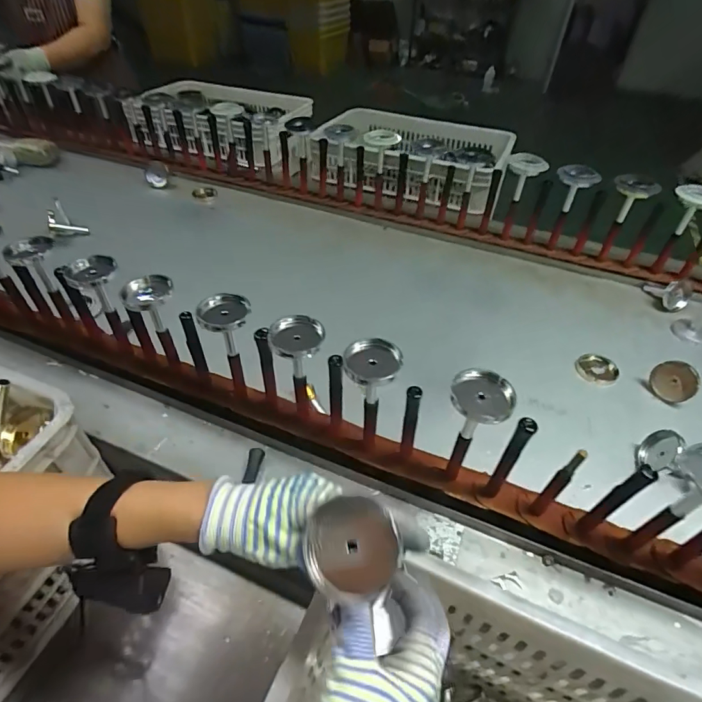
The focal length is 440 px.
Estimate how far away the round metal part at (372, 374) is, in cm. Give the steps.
Opposite edges: (388, 341), (354, 382)
True size: about 6.3 cm
Apparent size = sqrt((388 - 354)^2 + (382 - 341)^2) = 53 px
Depth = focal length * true size / apparent size = 440 * 6.3 / 53 = 52.3 cm
